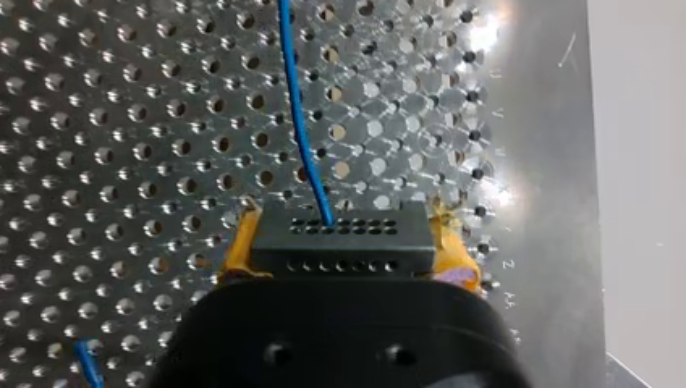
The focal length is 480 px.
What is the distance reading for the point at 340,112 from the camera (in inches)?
9.90

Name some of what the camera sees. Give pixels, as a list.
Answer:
- connector (340, 241)
- blue cable (303, 131)

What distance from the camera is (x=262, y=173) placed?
25.4 centimetres

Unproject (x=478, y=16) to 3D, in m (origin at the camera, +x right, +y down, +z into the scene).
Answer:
(0.070, -0.094, 0.249)

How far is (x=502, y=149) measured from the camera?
0.832ft

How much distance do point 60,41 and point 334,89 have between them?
141 mm

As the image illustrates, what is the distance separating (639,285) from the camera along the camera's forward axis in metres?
0.266

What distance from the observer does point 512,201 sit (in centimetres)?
25.6

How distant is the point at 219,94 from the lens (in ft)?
0.820

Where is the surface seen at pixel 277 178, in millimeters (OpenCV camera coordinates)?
(-34, -11, 253)

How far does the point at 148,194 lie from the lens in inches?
9.99

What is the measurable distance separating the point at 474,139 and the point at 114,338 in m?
0.218

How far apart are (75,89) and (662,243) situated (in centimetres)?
32.1

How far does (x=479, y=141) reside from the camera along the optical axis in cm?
25.3

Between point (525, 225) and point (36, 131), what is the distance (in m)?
0.259
